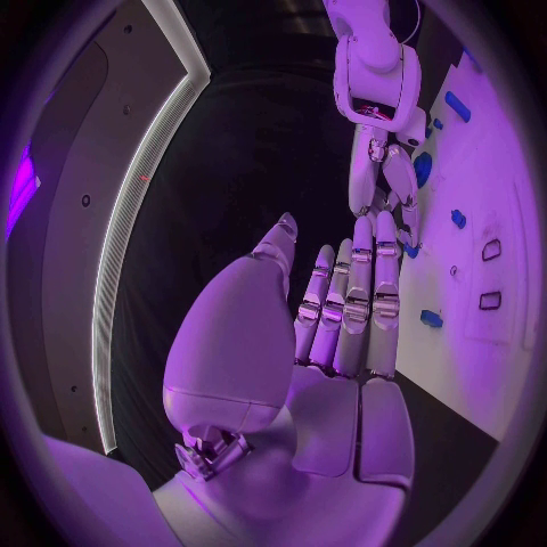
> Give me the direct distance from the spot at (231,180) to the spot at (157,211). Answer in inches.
25in
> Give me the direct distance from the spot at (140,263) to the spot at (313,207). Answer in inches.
48in
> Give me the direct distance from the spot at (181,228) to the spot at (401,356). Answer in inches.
41in
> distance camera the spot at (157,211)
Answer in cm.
89cm
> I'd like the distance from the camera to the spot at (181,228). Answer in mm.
817mm
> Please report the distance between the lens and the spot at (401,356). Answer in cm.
16cm
